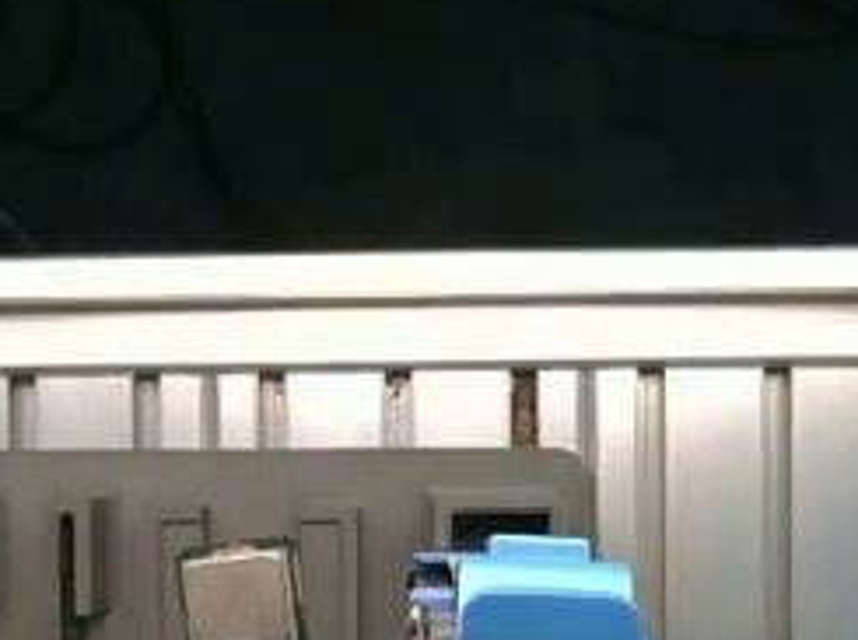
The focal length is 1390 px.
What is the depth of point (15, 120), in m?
1.250
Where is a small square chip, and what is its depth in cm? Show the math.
Pixel: (243, 585)
Endpoints: (182, 611), (300, 598)
Apparent size = sqrt((300 - 182)**2 + (611 - 598)**2) = 119 px
Real size ~ 3.6 cm
Depth = focal length * real size / apparent size = 1390 * 3.6 / 119 = 42.1 cm
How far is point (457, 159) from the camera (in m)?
1.258
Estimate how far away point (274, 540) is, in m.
0.419
